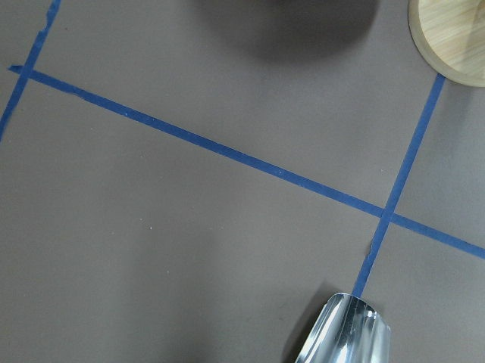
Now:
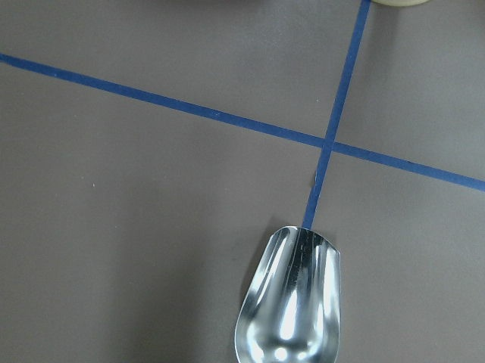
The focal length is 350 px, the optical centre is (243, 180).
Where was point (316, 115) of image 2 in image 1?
[378, 184]
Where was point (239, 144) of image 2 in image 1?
[299, 204]
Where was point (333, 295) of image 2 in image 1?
out of view
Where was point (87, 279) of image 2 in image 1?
[133, 321]
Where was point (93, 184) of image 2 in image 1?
[150, 227]
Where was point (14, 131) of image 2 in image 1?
[80, 165]
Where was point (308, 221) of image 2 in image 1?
[358, 290]
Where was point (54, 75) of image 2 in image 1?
[126, 114]
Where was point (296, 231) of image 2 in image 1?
[349, 299]
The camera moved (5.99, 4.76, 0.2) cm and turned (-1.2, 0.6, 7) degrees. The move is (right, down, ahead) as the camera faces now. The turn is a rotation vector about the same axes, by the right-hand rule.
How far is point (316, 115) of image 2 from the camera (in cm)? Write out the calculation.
Same point in image 1: (378, 184)
Lens distortion: small
Without the rotation = (378, 184) rotated by (1.2, -0.6, -7) degrees = (373, 160)
Parallax in x = 373 - 316 = 57 px
Pixels from centre = 373 - 243 = 130 px
Depth = (focal length · move right - pixels from centre · move ahead) / parallax = (350 · 5.99 - 130 · 0.2) / 57 = (2096.5 - 26) / 57 = 2070.5 / 57 = 36.3 cm
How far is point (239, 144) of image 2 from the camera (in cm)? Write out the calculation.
Same point in image 1: (299, 204)
Lens distortion: small
Without the rotation = (299, 204) rotated by (1.2, -0.6, -7) degrees = (297, 190)
Parallax in x = 297 - 239 = 58 px
Pixels from centre = 297 - 243 = 54 px
Depth = (focal length · move right - pixels from centre · move ahead) / parallax = (350 · 5.99 - 54 · 0.2) / 58 = (2096.5 - 10.8) / 58 = 2085.7 / 58 = 36.0 cm
